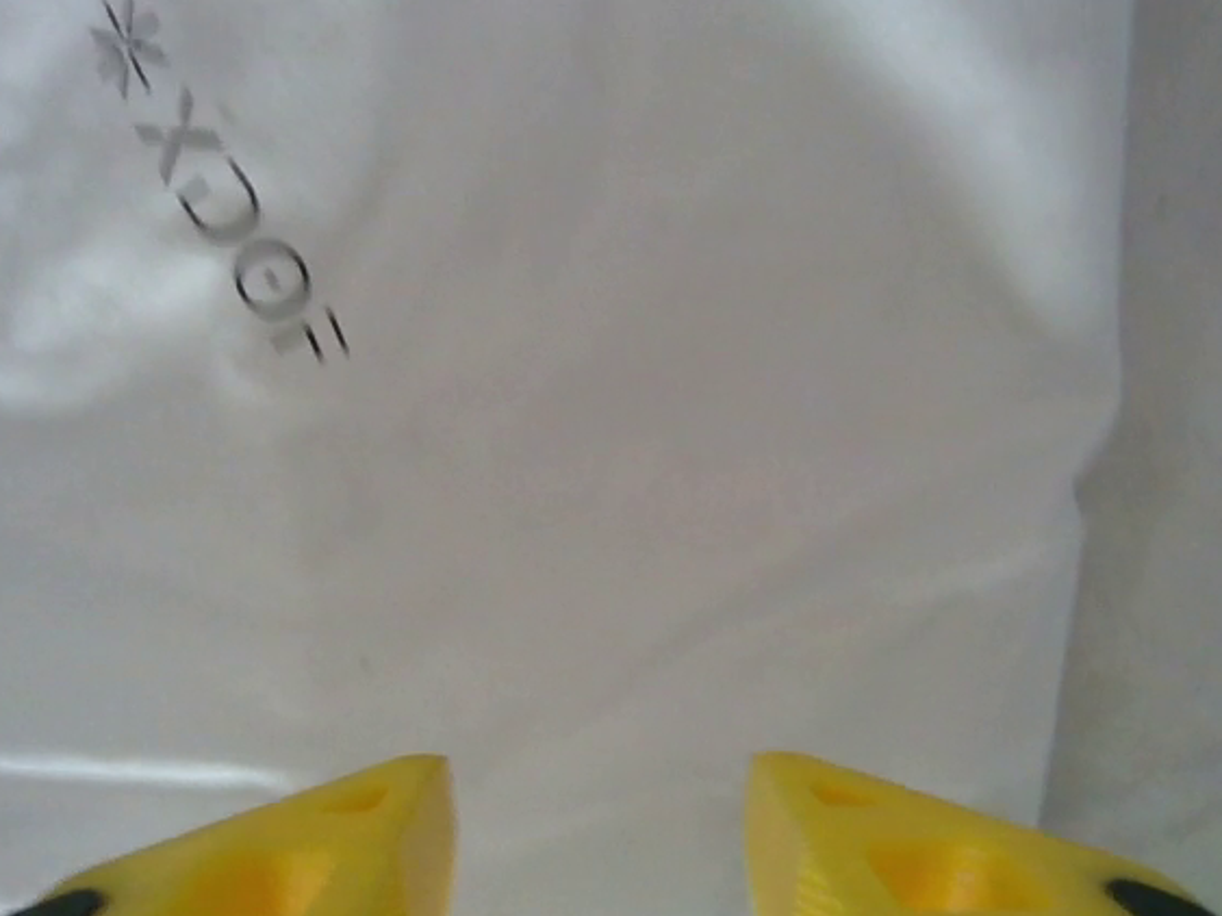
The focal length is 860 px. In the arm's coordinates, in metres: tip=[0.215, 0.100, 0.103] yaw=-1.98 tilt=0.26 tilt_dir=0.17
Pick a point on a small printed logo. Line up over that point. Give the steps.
Small printed logo: at (224, 235)
Where the gripper would land: (655, 535)
Gap right in the picture ≈ -0.091 m
Gap up in the picture ≈ 0.064 m
Picture right, in the arm's axes = (cos(yaw), sin(yaw)) = (cos(-1.98), sin(-1.98)) = (-0.398, -0.917)
Picture up, in the arm's axes = (-sin(yaw), cos(yaw)) = (0.917, -0.398)
Move = gap right × picture right + gap up × picture up = -0.091 × (-0.398, -0.917) + 0.064 × (0.917, -0.398) = (0.095, 0.058) m
Goal = tip + move = (0.215, 0.100) + (0.095, 0.058) = (0.310, 0.158) m
Length of the move = √(0.095² + 0.058²) = 0.111 m
Lined up already (within 0.02 m)? 0.111 ≥ 0.02, so no
